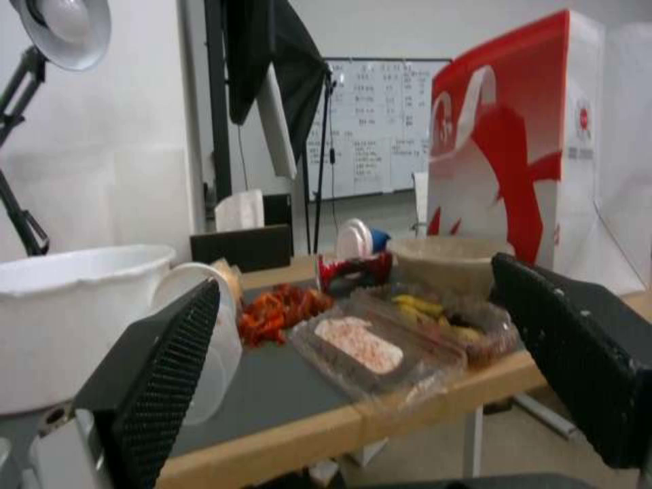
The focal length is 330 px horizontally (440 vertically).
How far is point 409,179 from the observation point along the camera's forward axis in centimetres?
305.6

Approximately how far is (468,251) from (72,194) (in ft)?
2.697

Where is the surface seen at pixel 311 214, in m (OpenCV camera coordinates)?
(-0.121, -0.223, 2.819)

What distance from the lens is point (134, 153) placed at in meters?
0.716

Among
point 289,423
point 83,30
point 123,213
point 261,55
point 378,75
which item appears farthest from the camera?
point 378,75

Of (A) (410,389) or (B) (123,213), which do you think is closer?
(A) (410,389)

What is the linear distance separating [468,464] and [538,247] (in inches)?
34.35

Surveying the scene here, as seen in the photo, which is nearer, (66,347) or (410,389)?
(410,389)

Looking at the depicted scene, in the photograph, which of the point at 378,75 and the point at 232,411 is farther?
the point at 378,75

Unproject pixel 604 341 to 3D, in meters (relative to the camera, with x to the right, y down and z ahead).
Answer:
(0.062, 0.015, 0.072)

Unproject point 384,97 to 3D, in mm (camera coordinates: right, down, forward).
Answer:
(513, -1001, 2899)

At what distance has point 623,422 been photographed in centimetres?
6.7

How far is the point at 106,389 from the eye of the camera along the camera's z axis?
71 millimetres

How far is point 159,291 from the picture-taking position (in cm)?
34.2

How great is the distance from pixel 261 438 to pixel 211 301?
0.543ft

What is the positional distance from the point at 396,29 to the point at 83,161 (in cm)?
281.3

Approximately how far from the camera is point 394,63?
114.38 inches

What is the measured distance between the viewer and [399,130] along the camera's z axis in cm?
297.6

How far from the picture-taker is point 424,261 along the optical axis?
1.392ft

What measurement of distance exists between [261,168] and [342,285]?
2.299m

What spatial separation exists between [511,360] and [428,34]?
3.223 m

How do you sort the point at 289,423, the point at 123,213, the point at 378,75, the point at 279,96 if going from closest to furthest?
the point at 289,423 → the point at 123,213 → the point at 279,96 → the point at 378,75

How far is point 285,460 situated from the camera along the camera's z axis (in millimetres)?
243
